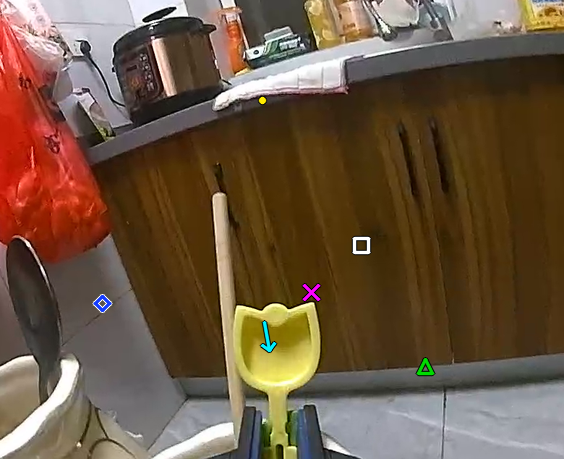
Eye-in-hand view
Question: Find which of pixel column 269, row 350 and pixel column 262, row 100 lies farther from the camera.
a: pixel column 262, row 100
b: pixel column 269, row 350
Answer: a

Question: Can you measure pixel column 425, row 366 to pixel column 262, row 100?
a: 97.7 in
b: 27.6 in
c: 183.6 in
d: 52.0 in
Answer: b

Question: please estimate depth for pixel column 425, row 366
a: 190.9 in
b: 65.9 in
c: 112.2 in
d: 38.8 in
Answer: d

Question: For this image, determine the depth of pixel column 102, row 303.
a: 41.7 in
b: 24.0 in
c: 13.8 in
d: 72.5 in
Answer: a

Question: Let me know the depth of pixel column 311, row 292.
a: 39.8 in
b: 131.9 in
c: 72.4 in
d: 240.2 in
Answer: a

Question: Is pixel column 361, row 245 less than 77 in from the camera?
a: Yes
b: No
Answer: a

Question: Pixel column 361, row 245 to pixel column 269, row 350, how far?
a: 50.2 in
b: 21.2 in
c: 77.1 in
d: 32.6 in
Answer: d

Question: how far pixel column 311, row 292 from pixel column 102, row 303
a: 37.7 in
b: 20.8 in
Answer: b

